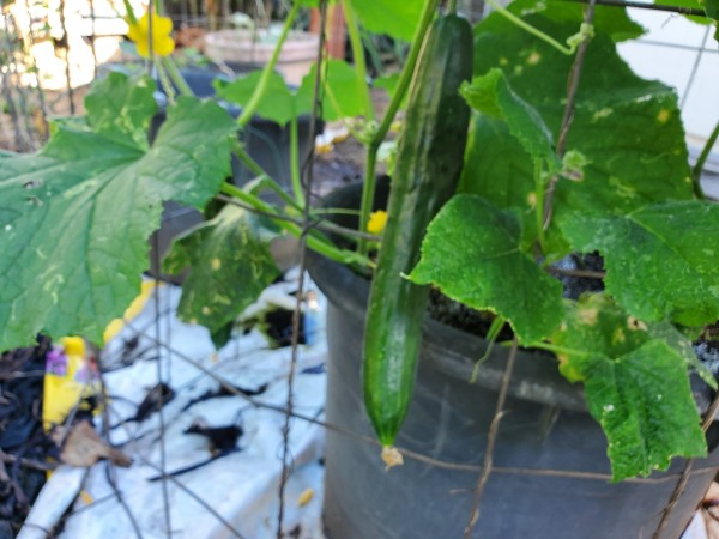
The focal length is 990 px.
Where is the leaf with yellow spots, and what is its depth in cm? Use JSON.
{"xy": [598, 129], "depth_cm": 58.2}
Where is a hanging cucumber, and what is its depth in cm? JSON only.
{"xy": [411, 219], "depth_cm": 55.3}
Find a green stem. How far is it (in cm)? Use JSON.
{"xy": [298, 230], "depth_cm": 65.8}
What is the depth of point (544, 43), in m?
0.599
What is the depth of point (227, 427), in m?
0.816
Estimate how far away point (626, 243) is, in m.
0.493
